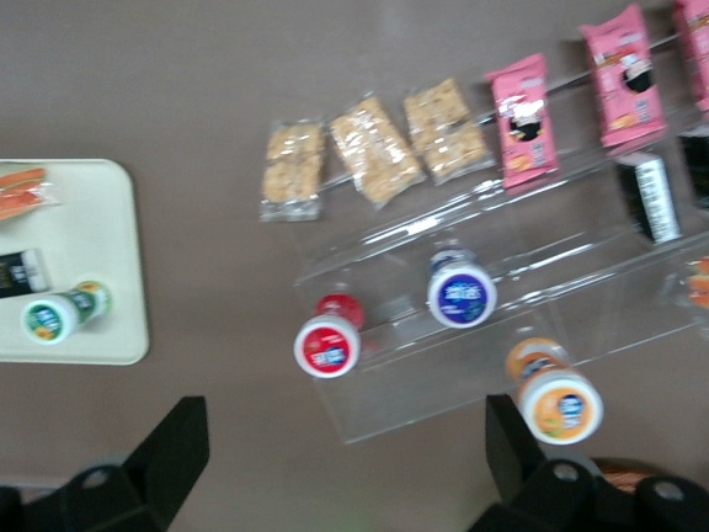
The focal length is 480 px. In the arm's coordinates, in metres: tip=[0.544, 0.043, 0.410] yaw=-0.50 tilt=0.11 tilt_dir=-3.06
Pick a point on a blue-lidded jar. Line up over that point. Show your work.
Blue-lidded jar: pixel (462, 291)
Spot straight below the gripper: (407, 215)
Error right in the picture ≈ 0.054 m
Error up in the picture ≈ -0.040 m
Picture right, in the arm's axes = (cos(yaw), sin(yaw)) = (cos(-0.50), sin(-0.50)) = (0.878, -0.479)
Picture up, in the arm's axes = (-sin(yaw), cos(yaw)) = (0.479, 0.878)
Move = error right × picture right + error up × picture up = 0.054 × (0.878, -0.479) + (-0.040) × (0.479, 0.878) = (0.028, -0.061) m
Goal = tip + move = (0.544, 0.043) + (0.028, -0.061) = (0.572, -0.018) m
Distance to move = √(0.028² + (-0.061)²) = 0.067 m
Lined up before the move (within 0.02 m)? 0.067 ≥ 0.02, so no
